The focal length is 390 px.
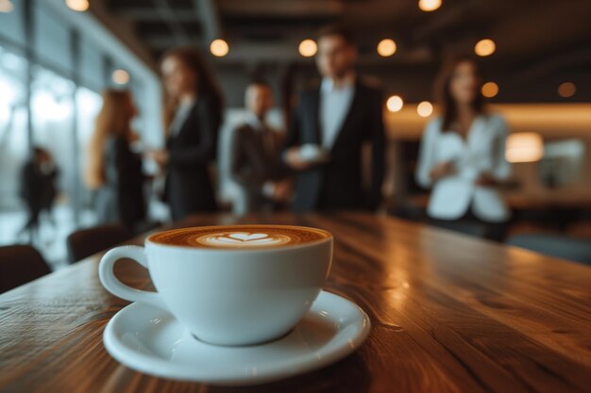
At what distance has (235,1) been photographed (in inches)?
189

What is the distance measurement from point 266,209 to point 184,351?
2.50 meters

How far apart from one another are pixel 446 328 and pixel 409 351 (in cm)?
8

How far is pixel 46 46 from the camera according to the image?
468 centimetres

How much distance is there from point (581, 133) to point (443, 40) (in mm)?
3726

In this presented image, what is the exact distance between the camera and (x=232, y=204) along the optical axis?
468 cm

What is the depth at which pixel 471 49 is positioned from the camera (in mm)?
6090

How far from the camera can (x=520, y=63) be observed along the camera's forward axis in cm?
684

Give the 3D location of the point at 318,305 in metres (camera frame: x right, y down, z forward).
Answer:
(0.02, 0.12, 0.41)

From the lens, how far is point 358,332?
1.03 ft

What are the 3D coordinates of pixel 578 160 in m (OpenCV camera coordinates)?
(5.19, -0.66, 7.08)

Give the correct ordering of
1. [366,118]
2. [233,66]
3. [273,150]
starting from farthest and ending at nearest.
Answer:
[233,66] > [273,150] > [366,118]

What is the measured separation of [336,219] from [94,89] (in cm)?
555

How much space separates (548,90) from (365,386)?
8396 mm

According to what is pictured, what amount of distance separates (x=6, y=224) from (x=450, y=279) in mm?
5014

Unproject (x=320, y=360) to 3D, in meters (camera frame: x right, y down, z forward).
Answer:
(0.02, 0.11, 0.27)

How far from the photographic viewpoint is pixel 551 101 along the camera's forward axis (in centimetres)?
704

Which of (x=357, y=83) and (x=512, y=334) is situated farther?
(x=357, y=83)

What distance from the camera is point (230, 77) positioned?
6.74m

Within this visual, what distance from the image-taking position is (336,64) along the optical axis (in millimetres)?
1976

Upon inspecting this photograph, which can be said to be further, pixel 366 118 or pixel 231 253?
pixel 366 118

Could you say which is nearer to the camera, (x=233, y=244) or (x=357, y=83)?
(x=233, y=244)

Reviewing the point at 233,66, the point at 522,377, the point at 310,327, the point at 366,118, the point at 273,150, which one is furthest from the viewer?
the point at 233,66
